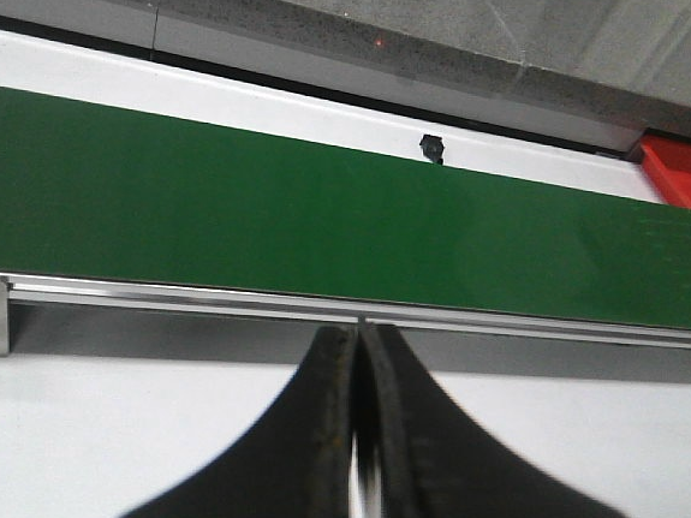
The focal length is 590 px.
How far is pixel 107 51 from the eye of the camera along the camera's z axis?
1.851ft

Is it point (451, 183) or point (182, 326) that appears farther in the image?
point (451, 183)

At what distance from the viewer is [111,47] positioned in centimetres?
56.6

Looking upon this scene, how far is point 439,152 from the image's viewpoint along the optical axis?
62.2 centimetres

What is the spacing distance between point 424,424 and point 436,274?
31.6 cm

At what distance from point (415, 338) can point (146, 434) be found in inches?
7.94

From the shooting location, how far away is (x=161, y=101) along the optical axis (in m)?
0.54

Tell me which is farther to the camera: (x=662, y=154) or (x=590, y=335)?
(x=662, y=154)

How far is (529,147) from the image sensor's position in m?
0.70

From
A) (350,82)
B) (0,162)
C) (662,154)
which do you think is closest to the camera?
(0,162)

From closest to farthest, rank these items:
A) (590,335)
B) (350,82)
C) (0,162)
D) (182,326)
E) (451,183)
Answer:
1. (0,162)
2. (182,326)
3. (590,335)
4. (451,183)
5. (350,82)

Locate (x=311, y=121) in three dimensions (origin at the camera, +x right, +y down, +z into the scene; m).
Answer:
(-0.034, -0.139, 0.594)

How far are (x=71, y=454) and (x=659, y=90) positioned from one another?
27.76 inches

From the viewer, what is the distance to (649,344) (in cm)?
44.2

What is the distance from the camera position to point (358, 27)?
1.858 feet

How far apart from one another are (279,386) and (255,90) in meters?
0.34

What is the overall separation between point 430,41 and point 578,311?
319 millimetres

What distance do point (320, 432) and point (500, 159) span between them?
2.046 ft

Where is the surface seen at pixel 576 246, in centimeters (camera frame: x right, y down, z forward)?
(18.2, -1.0, 46.4)

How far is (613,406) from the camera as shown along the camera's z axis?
18.22 inches

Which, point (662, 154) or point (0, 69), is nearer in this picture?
point (0, 69)

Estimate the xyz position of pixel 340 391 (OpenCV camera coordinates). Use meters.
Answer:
(-0.001, 0.021, 0.094)

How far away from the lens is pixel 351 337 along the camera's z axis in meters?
0.12
